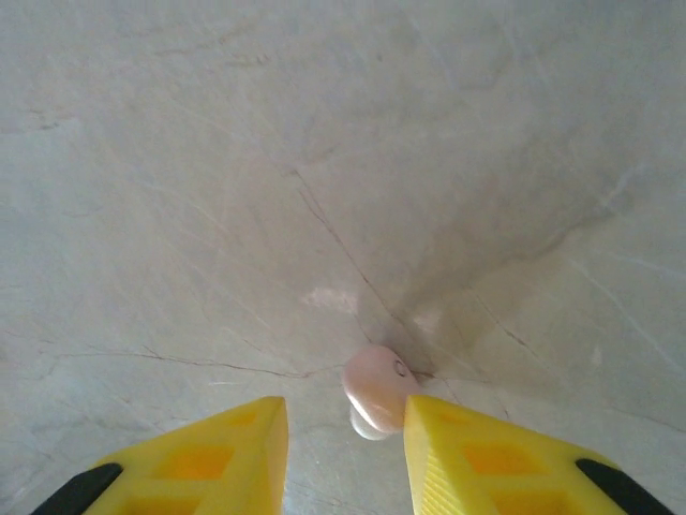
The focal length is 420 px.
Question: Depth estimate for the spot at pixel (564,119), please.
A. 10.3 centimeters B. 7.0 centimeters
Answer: B. 7.0 centimeters

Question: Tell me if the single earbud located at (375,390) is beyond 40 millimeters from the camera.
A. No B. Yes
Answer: B. Yes

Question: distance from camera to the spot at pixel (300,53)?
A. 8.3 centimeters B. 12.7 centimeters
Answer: A. 8.3 centimeters

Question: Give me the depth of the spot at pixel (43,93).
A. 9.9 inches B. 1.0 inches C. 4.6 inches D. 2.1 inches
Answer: C. 4.6 inches

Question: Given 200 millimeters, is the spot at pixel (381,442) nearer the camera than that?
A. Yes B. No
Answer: A. Yes

